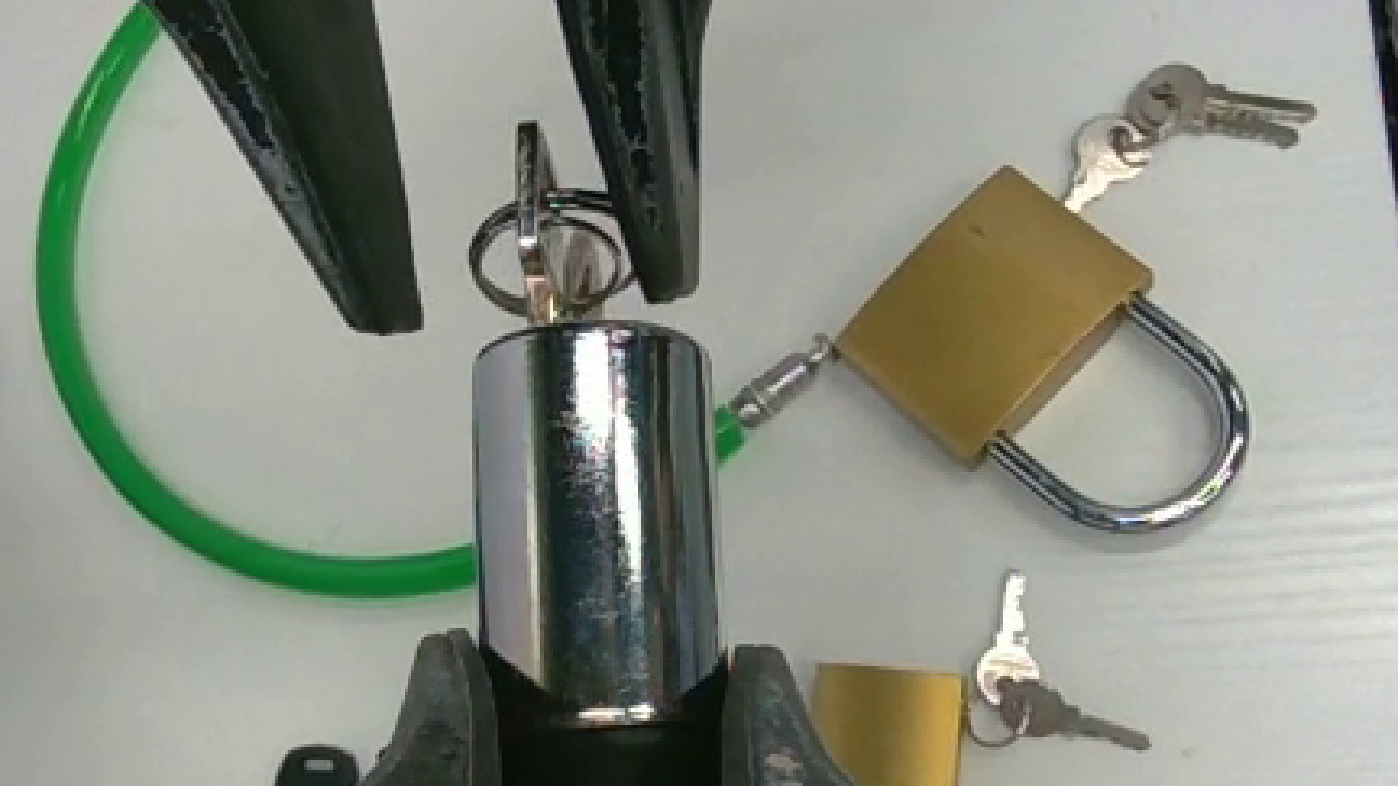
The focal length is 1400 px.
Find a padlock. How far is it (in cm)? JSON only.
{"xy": [1011, 295], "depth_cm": 35.6}
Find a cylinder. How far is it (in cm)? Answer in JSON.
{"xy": [590, 393], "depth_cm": 13.2}
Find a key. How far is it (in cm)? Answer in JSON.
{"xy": [1182, 101], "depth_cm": 36.8}
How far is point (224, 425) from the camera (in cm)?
45.9
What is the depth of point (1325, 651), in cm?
32.3
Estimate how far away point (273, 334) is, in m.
0.461
